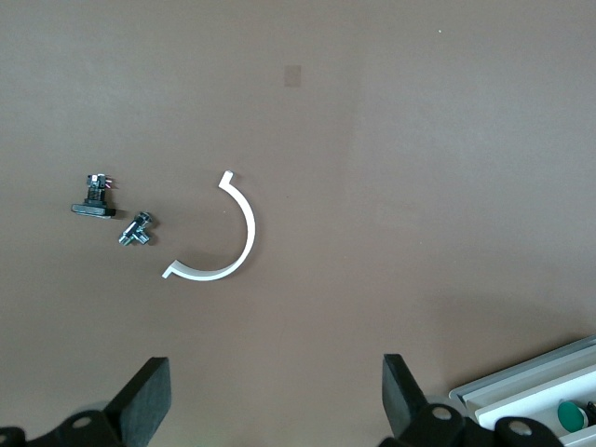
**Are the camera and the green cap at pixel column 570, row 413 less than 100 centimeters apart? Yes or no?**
yes

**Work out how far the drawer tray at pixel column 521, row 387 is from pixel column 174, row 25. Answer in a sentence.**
A string stretched from the drawer tray at pixel column 521, row 387 to pixel column 174, row 25 would measure 75.4 centimeters.

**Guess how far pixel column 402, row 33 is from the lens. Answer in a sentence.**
Looking through the camera, pixel column 402, row 33 is about 50.1 centimeters away.

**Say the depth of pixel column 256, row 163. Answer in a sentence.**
From the viewpoint of this photo, pixel column 256, row 163 is 54.2 centimeters away.

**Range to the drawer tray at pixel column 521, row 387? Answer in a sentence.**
The drawer tray at pixel column 521, row 387 sits 56.3 centimeters from the camera.

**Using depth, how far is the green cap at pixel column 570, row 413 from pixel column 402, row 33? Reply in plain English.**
Straight-line distance, the green cap at pixel column 570, row 413 to pixel column 402, row 33: 60.6 centimeters.

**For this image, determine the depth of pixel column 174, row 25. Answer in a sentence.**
Seen from the camera, pixel column 174, row 25 lies at a depth of 50.7 centimeters.

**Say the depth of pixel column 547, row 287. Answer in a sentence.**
The photo places pixel column 547, row 287 at a depth of 56.6 centimeters.

